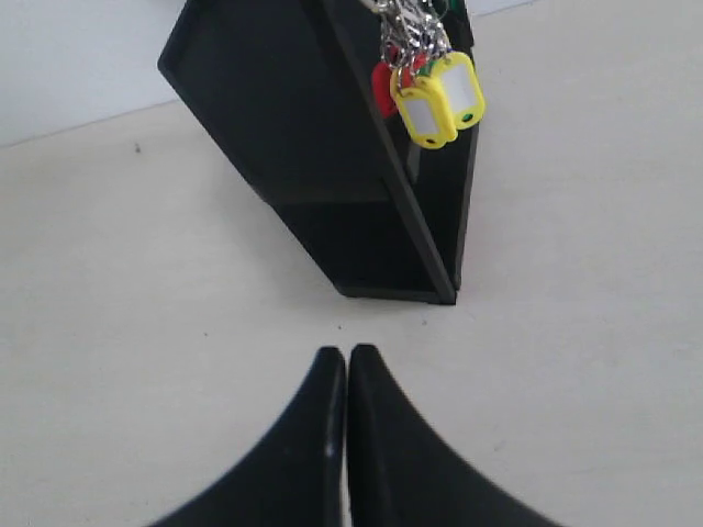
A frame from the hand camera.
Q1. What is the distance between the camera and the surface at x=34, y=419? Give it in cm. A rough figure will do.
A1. Roughly 56 cm.

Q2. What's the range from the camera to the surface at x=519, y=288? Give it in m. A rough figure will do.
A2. Roughly 0.44 m.

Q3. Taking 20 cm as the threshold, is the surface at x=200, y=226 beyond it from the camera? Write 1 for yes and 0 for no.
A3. 1

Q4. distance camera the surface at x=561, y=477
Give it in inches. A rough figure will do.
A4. Roughly 14 in.

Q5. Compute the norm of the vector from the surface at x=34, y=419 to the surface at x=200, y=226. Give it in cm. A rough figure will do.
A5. Roughly 26 cm.

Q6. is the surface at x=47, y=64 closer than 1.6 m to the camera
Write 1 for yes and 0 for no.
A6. 1

